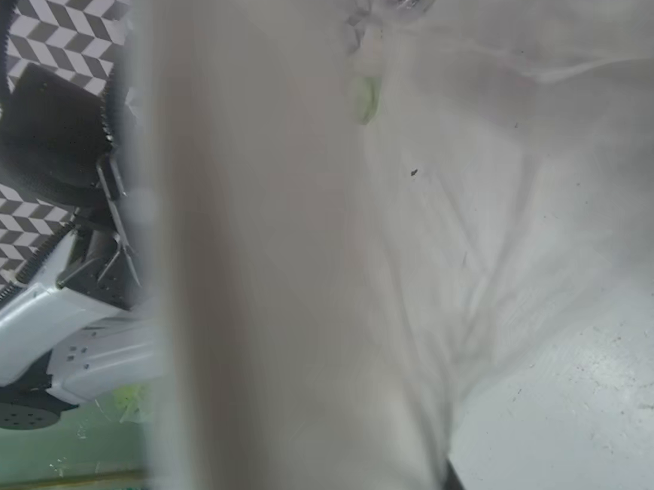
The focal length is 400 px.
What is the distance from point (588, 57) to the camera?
8.76 inches

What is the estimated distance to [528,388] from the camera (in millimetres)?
251

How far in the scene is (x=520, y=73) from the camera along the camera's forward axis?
0.265 m

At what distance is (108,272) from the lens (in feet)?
0.971

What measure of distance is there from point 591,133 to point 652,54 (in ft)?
0.139

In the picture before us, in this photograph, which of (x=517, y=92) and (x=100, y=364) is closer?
(x=517, y=92)

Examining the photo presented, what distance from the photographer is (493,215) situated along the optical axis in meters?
0.280

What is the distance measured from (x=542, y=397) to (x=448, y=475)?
0.326ft

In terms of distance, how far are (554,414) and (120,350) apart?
1.154 ft

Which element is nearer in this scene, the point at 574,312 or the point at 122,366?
the point at 574,312

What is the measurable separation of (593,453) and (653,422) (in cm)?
3.5

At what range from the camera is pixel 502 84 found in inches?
10.95

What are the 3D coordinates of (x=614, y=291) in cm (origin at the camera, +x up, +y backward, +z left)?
(-2.1, -20.9, -14.5)

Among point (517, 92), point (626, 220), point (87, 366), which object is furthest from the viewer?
point (87, 366)

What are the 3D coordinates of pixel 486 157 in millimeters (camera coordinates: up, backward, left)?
(60, -289, -114)

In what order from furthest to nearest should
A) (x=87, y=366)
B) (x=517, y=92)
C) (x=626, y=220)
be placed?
(x=87, y=366) → (x=517, y=92) → (x=626, y=220)

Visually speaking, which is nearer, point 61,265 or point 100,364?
point 61,265

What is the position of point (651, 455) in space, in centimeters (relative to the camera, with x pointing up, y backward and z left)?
(-9.0, -19.6, -14.9)

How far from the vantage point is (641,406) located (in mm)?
199

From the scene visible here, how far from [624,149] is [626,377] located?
10.6cm

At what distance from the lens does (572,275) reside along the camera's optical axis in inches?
8.98

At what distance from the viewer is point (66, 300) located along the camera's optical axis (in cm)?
30.8

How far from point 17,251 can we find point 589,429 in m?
0.748
